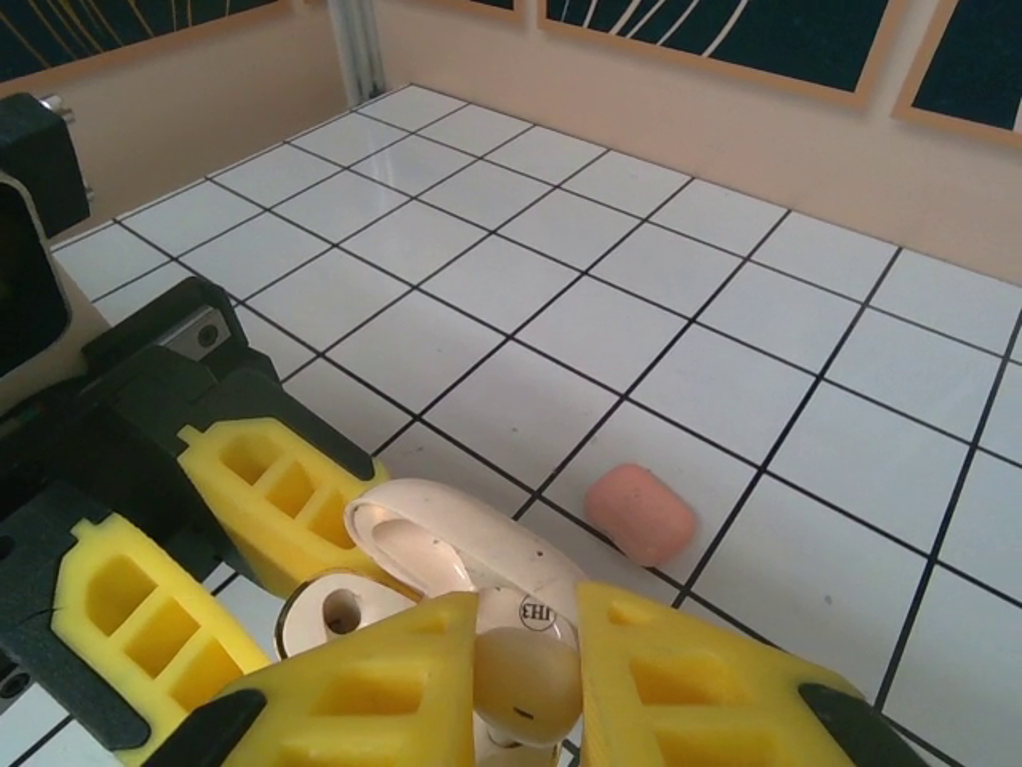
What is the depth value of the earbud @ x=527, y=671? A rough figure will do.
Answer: 9 cm
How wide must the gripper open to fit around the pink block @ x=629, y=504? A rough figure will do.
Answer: 6 cm
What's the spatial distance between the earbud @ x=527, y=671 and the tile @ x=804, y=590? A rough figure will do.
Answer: 30 cm
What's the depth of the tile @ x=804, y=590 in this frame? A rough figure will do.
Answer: 34 cm
